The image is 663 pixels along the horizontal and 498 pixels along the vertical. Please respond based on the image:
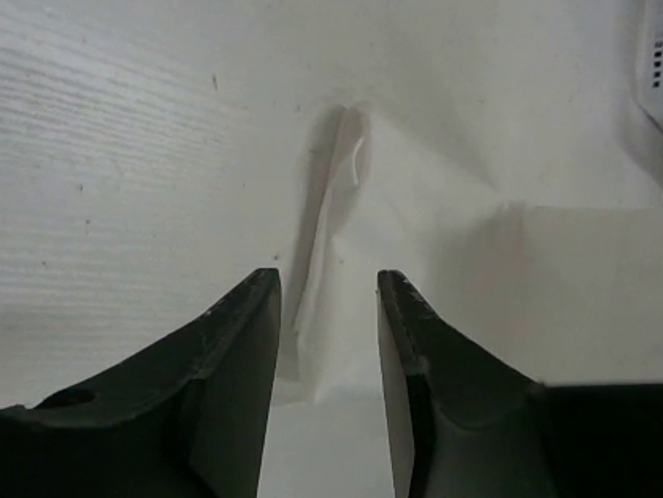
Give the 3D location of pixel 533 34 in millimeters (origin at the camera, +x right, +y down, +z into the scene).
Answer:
(143, -152, 425)

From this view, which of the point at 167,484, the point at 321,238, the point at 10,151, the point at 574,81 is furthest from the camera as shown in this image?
the point at 574,81

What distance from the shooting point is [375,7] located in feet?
0.945

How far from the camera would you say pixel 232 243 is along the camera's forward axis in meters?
0.234

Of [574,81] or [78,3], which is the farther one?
[574,81]

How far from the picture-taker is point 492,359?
0.090 meters

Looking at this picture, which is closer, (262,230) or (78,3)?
(78,3)

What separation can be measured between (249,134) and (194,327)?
0.143m

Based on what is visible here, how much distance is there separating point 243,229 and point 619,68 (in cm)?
49.1

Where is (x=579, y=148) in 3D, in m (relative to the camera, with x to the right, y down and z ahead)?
(0.208, -0.084, 0.509)

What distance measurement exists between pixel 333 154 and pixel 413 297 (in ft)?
0.529

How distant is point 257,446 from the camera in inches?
5.04

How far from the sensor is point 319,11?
0.261 metres

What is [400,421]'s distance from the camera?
10.0 centimetres

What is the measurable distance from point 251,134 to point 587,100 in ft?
1.255

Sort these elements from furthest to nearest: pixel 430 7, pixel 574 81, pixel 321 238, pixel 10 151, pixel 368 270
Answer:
1. pixel 574 81
2. pixel 430 7
3. pixel 368 270
4. pixel 321 238
5. pixel 10 151

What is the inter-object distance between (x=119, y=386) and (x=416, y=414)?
1.50 inches

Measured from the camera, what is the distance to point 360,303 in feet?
0.950

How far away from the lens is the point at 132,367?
90mm

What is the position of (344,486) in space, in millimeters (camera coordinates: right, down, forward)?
(7, 112, 298)

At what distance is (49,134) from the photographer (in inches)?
7.07

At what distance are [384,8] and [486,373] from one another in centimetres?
25.0

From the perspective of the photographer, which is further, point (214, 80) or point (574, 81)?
point (574, 81)
